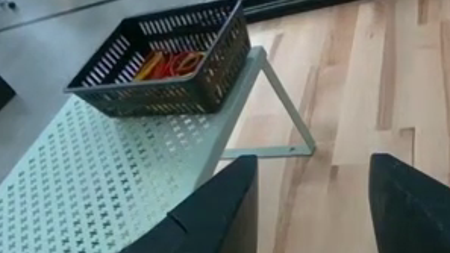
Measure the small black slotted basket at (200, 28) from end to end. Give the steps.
True size ≈ 17.1 cm
Opposite edges: (69, 85), (249, 49)
Size in the image = sqrt((249 - 69)^2 + (85 - 49)^2) = 184 px
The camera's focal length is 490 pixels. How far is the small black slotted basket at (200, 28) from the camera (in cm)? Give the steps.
Depth = focal length * true size / size in the image = 490 * 17.1 / 184 = 45.5 cm
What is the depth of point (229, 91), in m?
0.43
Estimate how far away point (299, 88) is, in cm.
66.0
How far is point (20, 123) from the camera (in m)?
2.98
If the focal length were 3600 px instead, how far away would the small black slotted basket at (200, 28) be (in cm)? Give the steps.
Depth = focal length * true size / size in the image = 3600 * 17.1 / 184 = 334.6 cm
